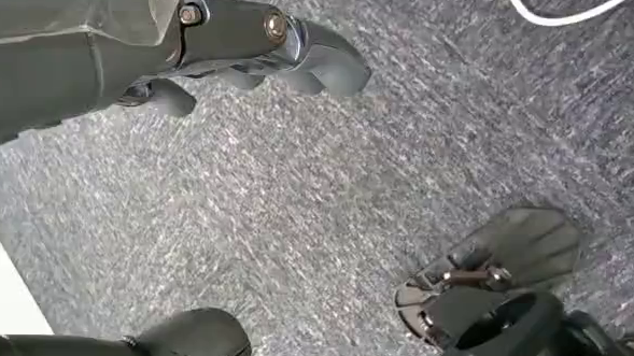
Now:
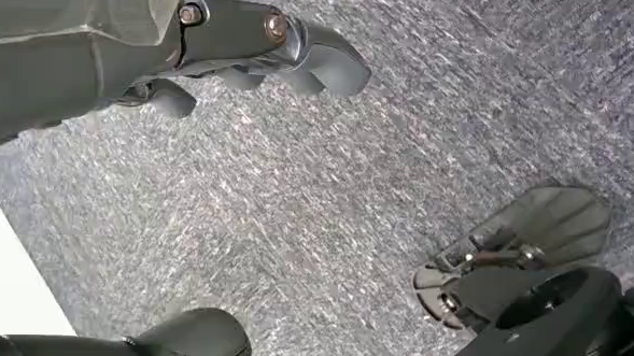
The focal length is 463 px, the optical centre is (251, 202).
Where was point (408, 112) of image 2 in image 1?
[388, 135]
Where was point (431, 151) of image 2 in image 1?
[410, 172]
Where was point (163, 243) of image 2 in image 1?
[151, 261]
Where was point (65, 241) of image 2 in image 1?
[54, 258]
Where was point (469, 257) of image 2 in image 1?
[447, 276]
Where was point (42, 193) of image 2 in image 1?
[33, 210]
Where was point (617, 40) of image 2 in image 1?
[581, 70]
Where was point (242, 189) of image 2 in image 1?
[229, 208]
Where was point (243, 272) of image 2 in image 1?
[231, 290]
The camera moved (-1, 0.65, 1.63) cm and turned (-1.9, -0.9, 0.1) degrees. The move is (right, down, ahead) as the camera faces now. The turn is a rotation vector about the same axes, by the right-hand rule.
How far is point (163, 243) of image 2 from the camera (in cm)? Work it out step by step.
In image 1: (151, 261)
Lens distortion: small
With the camera's turn undone = (151, 261) rotated by (1.9, 0.9, -0.1) degrees = (159, 245)
Shift in x = 159 - 163 = -4 px, too small to triangulate
Depth by eye ~ 93.4 cm
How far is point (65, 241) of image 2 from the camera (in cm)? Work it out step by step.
In image 1: (54, 258)
Lens distortion: small
With the camera's turn undone = (54, 258) rotated by (1.9, 0.9, -0.1) degrees = (63, 242)
Shift in x = 63 - 65 = -2 px, too small to triangulate
Depth by eye ~ 114.7 cm
